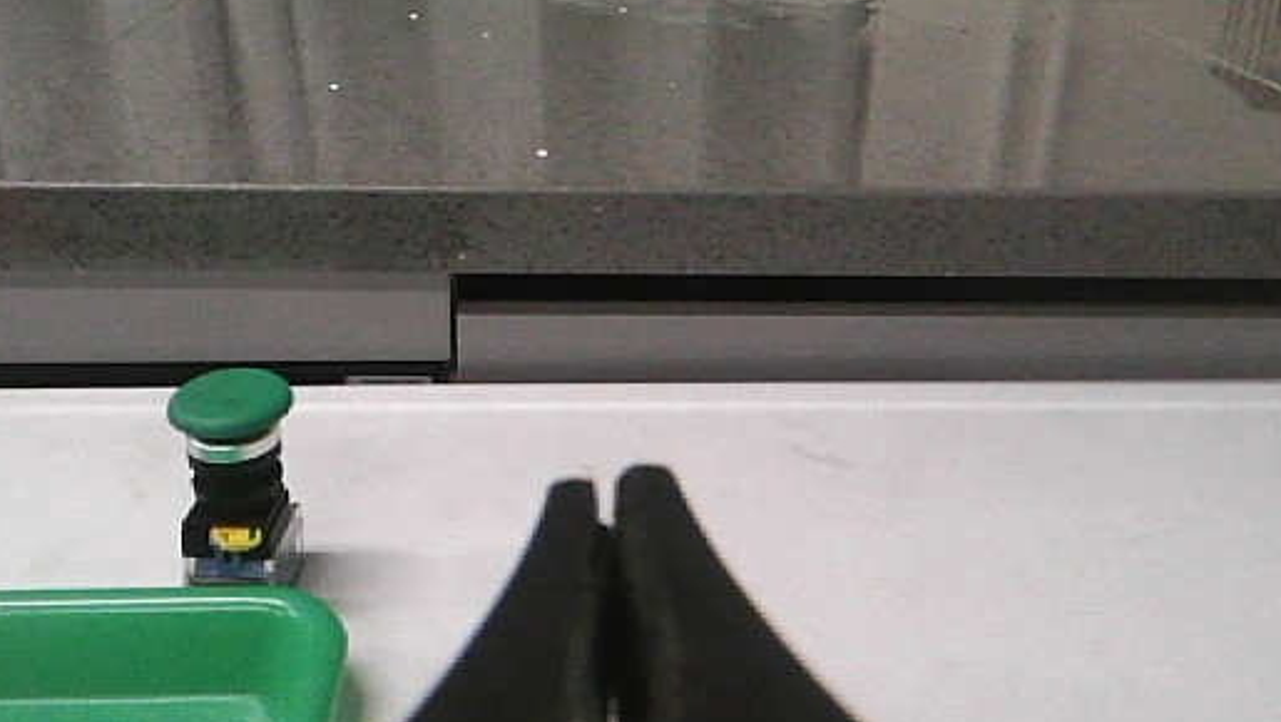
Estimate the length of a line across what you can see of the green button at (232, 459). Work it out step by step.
Actual span ~ 6.8 cm
Edges: (227, 369), (240, 580)
Span in the image = sqrt((240 - 227)**2 + (580 - 369)**2) = 211 px
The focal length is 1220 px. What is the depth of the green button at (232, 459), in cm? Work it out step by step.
Distance from the camera = focal length * actual span / span in the image = 1220 * 6.8 / 211 = 39.3 cm
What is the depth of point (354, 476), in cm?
49.3
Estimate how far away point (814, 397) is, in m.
0.562
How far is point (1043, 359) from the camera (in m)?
0.579
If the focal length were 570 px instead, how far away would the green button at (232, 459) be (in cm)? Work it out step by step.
Distance from the camera = focal length * actual span / span in the image = 570 * 6.8 / 211 = 18.4 cm
